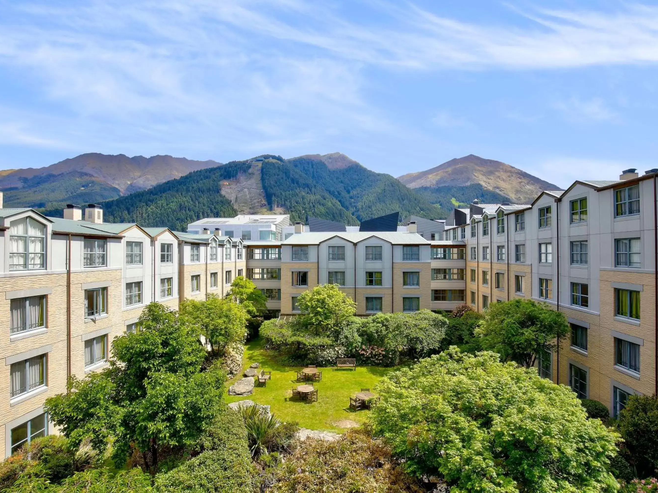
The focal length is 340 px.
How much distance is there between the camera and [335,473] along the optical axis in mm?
12016

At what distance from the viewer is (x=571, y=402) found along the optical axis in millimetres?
12797

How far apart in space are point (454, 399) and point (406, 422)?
203cm

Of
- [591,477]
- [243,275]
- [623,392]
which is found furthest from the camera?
[243,275]

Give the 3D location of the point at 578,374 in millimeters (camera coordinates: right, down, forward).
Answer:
(17523, 8965, 23067)

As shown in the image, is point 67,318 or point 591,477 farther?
point 67,318

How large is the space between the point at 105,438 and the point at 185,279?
20378 millimetres

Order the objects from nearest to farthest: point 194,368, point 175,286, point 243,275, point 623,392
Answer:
1. point 194,368
2. point 623,392
3. point 175,286
4. point 243,275

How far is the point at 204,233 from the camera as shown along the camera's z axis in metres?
51.2

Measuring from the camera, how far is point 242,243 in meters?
46.6

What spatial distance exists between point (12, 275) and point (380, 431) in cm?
1832

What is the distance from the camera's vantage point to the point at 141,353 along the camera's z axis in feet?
49.4

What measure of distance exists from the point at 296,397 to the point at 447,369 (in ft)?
43.4

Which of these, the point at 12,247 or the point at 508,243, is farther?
the point at 508,243

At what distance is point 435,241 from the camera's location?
5380 centimetres

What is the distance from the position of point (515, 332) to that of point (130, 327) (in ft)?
90.1

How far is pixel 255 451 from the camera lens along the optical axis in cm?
1654

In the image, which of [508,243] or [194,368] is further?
[508,243]

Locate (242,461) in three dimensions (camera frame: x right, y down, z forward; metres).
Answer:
(-3.38, 8.44, 13.39)

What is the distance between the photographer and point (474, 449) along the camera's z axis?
10.3 m

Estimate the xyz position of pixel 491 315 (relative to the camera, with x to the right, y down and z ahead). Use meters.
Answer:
(12.17, 5.20, 24.87)

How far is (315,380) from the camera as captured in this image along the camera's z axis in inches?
1103

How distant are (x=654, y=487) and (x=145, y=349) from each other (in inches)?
829
